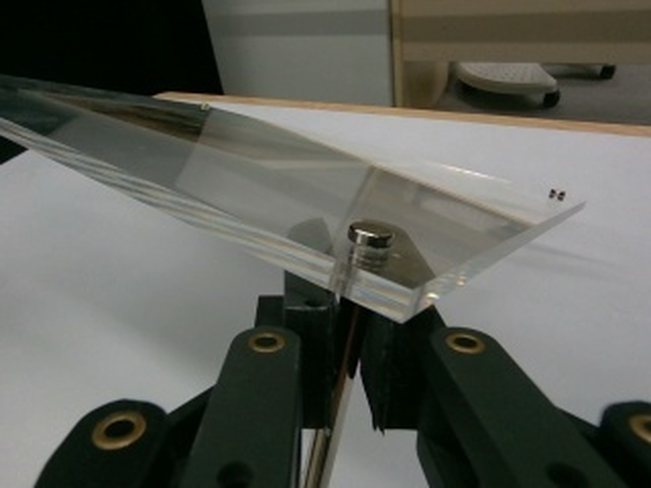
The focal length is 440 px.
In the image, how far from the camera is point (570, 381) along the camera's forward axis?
0.697 feet

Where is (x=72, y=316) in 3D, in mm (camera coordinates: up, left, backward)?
(-49, 171, -288)

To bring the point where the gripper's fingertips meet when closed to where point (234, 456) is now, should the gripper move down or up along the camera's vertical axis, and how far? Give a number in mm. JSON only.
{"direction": "down", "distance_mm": 17}

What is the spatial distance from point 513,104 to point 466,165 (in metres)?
1.554

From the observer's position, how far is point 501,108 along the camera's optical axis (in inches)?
67.31

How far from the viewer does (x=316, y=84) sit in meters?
1.587

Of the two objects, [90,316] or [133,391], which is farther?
[90,316]

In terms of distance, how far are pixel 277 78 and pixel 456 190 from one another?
1440mm

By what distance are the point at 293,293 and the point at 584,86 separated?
6.720 ft

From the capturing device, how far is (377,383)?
0.080m

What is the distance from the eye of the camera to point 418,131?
428 millimetres

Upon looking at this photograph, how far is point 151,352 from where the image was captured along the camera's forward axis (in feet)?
0.841

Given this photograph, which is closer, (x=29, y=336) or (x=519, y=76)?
(x=29, y=336)

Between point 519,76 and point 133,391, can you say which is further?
point 519,76

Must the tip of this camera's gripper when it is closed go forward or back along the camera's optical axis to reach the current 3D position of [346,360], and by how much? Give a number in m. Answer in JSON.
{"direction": "back", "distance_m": 0.026}

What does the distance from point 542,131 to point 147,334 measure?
36.3cm

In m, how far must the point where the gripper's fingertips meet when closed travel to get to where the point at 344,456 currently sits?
0.122

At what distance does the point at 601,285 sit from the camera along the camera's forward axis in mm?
255

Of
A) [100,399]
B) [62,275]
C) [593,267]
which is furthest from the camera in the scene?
[62,275]

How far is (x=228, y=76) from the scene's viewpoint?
5.600 feet

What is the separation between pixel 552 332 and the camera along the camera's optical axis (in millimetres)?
235

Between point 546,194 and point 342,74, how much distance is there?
1.320 meters

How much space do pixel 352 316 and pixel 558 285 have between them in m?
0.214

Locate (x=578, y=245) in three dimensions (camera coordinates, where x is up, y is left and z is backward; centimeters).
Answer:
(-0.1, -15.7, -28.3)

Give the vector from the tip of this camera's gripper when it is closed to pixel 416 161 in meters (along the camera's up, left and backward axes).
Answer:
(0.077, -0.075, -0.272)

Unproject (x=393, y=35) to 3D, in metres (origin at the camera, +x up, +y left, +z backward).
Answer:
(0.649, -0.211, -1.384)

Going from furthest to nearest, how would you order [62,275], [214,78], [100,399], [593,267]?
[214,78] → [62,275] → [593,267] → [100,399]
